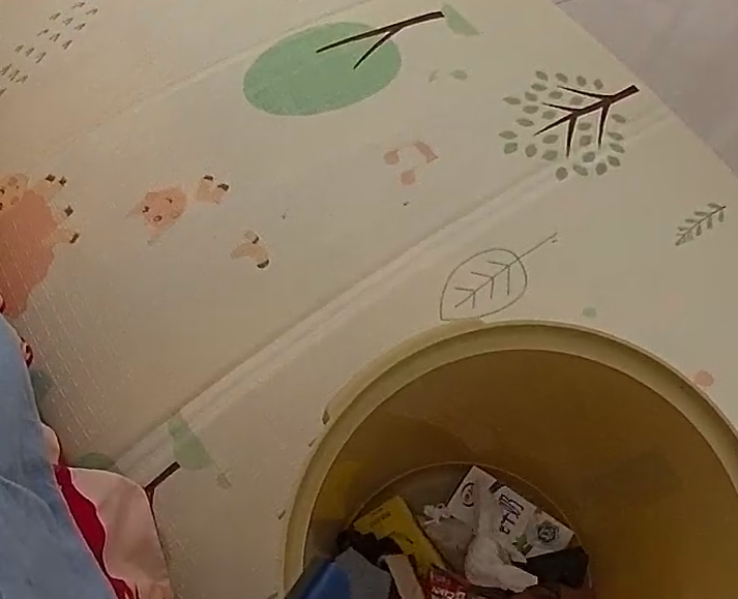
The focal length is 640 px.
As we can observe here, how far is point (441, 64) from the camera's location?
0.820 m

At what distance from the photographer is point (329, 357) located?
619 millimetres

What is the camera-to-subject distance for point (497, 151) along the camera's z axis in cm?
75.7

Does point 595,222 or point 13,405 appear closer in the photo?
point 13,405

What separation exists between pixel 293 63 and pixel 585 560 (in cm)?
67.8

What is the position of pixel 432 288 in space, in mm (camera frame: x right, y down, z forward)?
(65, -12, 662)

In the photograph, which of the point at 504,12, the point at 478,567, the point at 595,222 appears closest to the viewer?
the point at 478,567

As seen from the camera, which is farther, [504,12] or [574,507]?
[504,12]

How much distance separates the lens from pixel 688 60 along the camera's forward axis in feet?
3.026

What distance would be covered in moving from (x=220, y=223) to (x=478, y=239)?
0.282 meters

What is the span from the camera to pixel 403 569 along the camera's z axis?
471 mm

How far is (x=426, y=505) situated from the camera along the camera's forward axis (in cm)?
52.6

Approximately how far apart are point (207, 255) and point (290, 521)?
1.368ft

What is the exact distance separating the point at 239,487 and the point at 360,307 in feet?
0.699

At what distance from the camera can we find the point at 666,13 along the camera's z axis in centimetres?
97.9

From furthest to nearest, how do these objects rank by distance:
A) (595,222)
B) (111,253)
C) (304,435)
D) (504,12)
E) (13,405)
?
(504,12), (595,222), (111,253), (304,435), (13,405)

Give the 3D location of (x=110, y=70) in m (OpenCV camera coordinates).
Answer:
(-0.363, -0.308, 0.772)

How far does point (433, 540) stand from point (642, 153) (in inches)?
22.87

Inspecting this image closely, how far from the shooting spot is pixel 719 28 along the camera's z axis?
992 millimetres

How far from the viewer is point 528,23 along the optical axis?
88.9 cm

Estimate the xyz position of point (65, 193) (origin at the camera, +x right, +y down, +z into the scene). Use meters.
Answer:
(-0.360, -0.131, 0.678)

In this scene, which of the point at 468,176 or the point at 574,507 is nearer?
the point at 574,507

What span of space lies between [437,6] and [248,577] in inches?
30.94
